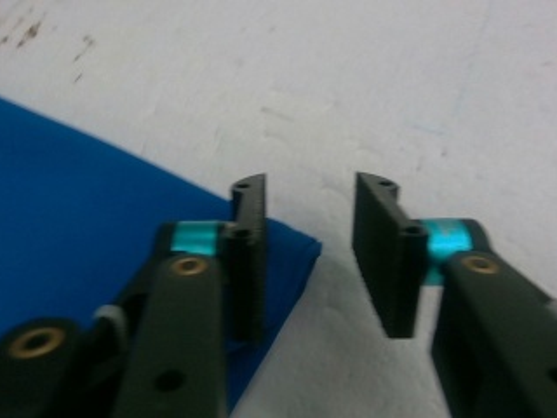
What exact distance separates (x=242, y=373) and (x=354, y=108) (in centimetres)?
9.6

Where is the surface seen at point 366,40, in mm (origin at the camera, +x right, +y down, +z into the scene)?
(35, -67, 152)

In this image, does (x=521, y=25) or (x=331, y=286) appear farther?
(x=521, y=25)

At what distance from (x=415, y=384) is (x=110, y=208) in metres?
0.103

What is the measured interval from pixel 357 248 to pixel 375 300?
1.8 centimetres

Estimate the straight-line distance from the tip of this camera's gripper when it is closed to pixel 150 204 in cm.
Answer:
4.7

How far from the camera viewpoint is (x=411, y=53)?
14.7 cm

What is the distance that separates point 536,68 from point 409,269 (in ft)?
0.367

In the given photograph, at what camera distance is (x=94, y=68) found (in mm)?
161

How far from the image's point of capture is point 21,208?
123 mm

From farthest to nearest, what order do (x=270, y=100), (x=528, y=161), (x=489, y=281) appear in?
(x=270, y=100)
(x=528, y=161)
(x=489, y=281)

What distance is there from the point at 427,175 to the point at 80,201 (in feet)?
0.373

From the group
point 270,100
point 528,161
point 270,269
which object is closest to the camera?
point 270,269

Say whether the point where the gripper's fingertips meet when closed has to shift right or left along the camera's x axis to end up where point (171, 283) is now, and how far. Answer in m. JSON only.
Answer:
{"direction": "left", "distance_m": 0.025}

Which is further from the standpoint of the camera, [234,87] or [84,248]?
[234,87]

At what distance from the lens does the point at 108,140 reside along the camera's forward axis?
0.144m

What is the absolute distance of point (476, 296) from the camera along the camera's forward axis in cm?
6.2

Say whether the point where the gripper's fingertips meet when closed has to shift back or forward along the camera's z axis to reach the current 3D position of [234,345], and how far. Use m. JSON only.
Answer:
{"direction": "back", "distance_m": 0.021}

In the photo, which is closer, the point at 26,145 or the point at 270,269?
the point at 270,269

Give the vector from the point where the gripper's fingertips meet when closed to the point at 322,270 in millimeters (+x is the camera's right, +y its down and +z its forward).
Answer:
(6, 11, -3)

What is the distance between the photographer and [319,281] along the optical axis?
10.7 centimetres

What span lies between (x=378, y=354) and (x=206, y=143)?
0.090m

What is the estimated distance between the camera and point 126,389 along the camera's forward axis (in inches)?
1.76

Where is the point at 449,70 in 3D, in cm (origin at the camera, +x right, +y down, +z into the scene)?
(6.4, -5.2, 14.2)

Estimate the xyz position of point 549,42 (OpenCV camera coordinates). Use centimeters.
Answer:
(10.2, -6.3, 14.3)

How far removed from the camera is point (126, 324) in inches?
2.54

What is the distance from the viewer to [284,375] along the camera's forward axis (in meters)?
0.103
